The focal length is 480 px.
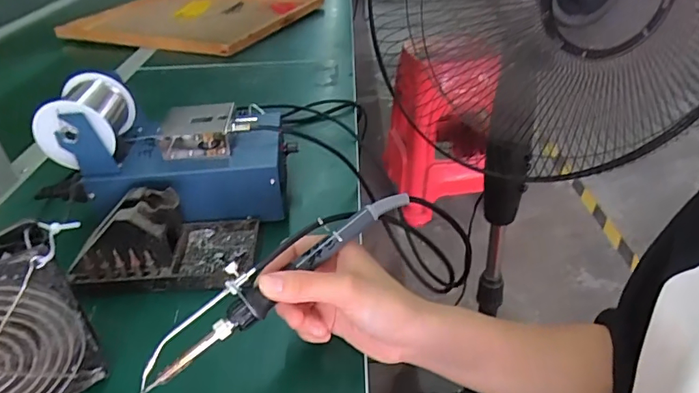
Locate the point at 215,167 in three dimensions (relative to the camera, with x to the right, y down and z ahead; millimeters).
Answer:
(-123, -27, 439)

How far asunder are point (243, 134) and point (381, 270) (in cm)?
21.4

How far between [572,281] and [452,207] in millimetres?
446

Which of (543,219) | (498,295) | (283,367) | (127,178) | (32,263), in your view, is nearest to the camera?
(32,263)

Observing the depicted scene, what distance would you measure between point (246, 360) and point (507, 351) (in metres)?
0.195

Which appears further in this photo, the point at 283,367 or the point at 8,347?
the point at 283,367

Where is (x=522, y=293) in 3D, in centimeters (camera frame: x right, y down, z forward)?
(49.8, 27.9, 141.0)

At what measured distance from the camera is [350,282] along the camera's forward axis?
31.3 centimetres

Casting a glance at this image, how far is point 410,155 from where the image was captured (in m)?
1.590

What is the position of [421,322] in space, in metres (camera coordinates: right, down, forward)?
(0.048, 0.084, 0.325)

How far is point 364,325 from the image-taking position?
31.2cm

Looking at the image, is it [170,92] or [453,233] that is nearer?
[170,92]

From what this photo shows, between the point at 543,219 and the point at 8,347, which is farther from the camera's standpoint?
the point at 543,219

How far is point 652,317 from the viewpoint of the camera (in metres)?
0.289

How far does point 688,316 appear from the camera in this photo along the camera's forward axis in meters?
0.261

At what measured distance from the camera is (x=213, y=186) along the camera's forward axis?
1.455 feet

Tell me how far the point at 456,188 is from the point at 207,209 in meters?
1.233

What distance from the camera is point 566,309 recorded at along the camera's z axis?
4.587 ft

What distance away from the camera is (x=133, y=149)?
18.54 inches

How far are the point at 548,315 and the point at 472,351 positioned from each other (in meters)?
1.188

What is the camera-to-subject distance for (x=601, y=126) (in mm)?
631

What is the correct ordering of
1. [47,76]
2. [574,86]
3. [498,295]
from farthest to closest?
1. [47,76]
2. [498,295]
3. [574,86]

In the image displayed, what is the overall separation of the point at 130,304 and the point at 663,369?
37.7cm
